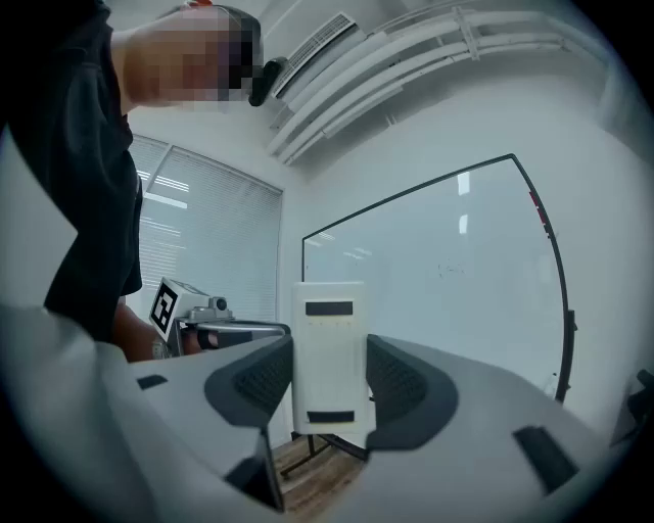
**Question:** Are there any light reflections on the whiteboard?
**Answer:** Yes, bright reflections of lights show on its surface.

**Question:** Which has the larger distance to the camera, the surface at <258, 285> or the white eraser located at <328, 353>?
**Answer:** The surface at <258, 285>.

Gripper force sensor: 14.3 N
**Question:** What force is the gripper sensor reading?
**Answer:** 14.3 N

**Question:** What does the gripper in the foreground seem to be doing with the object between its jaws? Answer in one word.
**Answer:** Holding

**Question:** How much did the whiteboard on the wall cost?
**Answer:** I can't tell the whiteboard's price from this photo.

